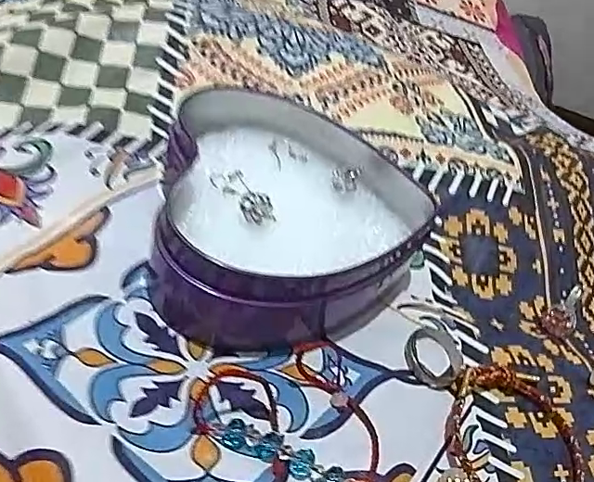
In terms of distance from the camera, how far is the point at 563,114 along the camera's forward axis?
6.222 feet

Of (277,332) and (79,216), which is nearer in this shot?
(277,332)

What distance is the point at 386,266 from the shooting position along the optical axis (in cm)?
18.4

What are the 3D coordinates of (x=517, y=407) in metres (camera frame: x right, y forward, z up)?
(0.082, 0.191, -0.057)

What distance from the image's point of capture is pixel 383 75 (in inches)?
11.56

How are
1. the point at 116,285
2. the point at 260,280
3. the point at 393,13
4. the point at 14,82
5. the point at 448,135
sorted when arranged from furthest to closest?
the point at 393,13, the point at 448,135, the point at 14,82, the point at 116,285, the point at 260,280

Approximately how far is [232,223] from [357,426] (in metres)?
0.075

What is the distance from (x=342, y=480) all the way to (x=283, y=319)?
0.051 m

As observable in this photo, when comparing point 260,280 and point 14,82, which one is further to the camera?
point 14,82

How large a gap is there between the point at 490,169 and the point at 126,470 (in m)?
0.217

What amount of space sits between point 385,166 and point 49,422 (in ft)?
0.490

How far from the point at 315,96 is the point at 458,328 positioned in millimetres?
126

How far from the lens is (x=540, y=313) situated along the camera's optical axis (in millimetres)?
247

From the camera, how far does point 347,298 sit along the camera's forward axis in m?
0.179

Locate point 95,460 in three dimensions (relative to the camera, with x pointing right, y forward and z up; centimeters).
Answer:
(-4.9, 12.6, -5.2)

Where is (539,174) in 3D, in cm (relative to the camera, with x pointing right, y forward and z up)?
(12.7, 28.2, 4.0)

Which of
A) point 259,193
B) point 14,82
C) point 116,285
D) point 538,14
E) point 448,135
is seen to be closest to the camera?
point 116,285

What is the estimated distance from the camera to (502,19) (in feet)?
2.541

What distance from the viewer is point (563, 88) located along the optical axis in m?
1.827

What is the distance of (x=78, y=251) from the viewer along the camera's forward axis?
7.19 inches

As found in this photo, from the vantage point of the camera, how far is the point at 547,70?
149.2cm

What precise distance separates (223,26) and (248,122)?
0.271ft

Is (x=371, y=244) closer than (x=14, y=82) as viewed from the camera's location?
Yes
